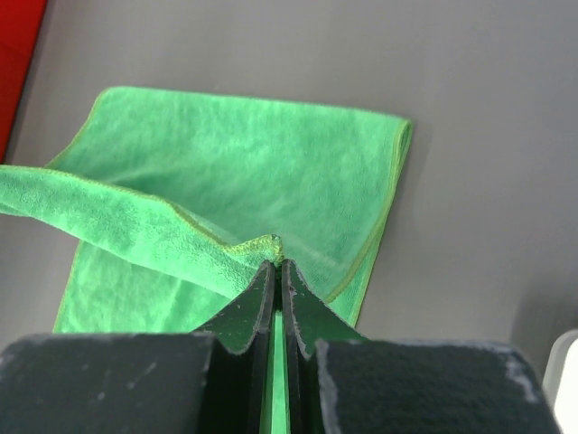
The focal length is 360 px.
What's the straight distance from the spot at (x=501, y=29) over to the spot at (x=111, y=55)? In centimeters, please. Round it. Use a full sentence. The segment joining the spot at (x=501, y=29) and the spot at (x=111, y=55) has a length of 37 cm.
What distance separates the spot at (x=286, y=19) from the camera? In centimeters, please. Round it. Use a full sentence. From where the picture was taken, the spot at (x=286, y=19) is about 30 cm away.
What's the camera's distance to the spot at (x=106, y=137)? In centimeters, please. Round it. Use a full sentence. The image puts the spot at (x=106, y=137) at a depth of 37 cm.
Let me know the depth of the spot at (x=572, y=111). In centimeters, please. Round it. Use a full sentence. The distance between the lens and the spot at (x=572, y=111) is 22 cm.
